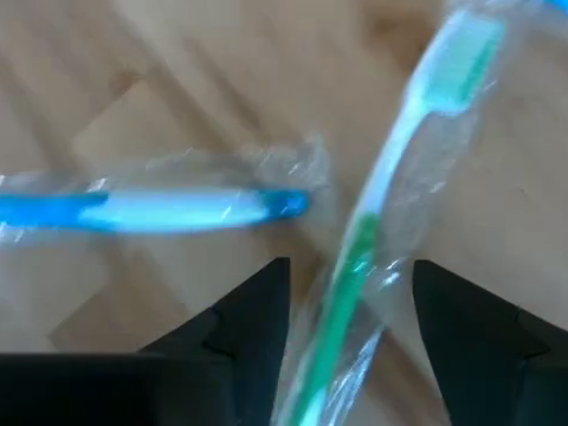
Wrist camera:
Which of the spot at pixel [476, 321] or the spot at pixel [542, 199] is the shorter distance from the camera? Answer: spot at pixel [476, 321]
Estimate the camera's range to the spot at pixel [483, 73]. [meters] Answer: 0.113
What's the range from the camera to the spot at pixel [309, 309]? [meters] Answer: 0.114
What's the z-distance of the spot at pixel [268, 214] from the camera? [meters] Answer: 0.117
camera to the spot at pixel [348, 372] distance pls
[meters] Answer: 0.107
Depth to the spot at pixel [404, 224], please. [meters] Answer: 0.112
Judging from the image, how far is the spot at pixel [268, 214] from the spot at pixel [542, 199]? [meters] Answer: 0.080
